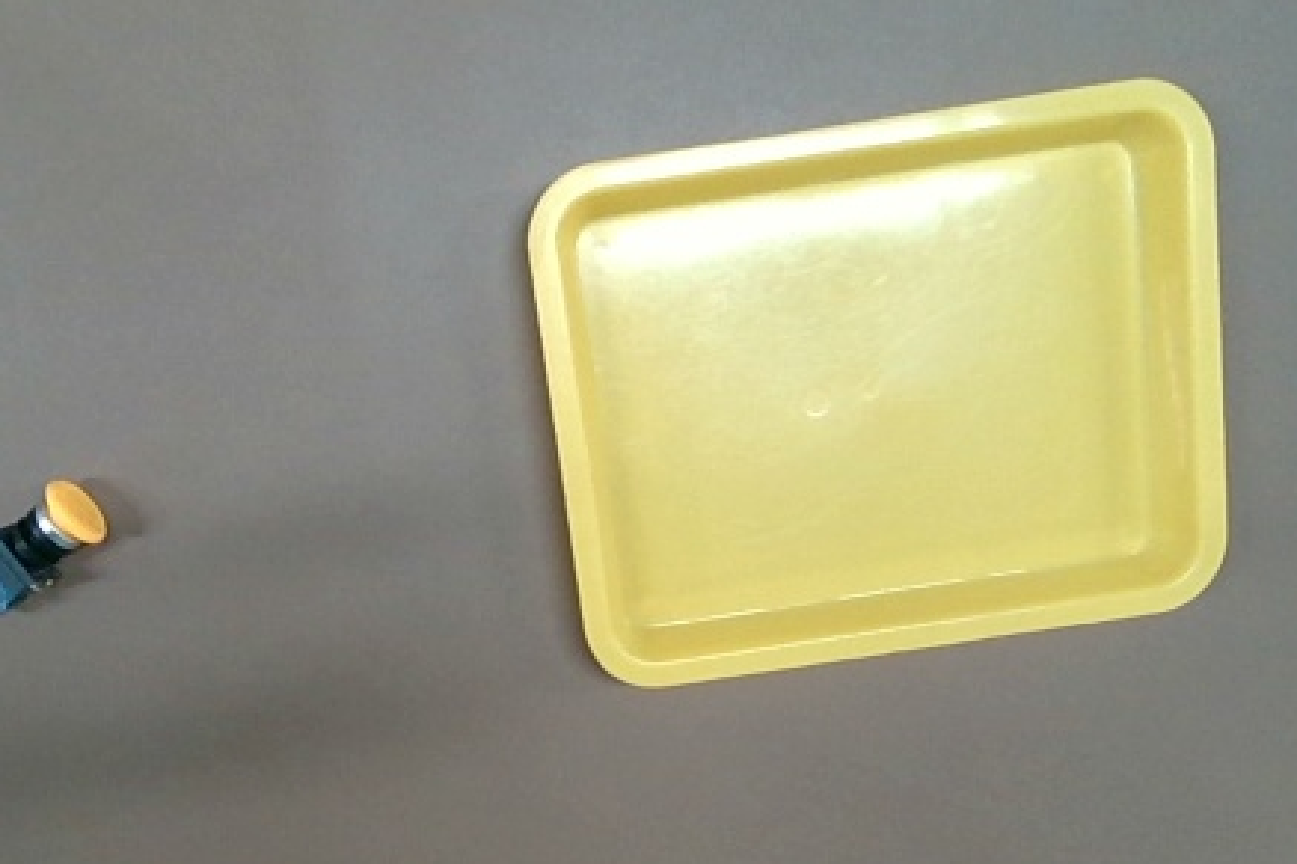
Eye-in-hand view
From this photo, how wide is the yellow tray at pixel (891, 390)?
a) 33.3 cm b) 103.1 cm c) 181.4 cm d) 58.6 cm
a
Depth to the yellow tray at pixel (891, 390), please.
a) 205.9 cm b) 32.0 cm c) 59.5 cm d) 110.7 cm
c
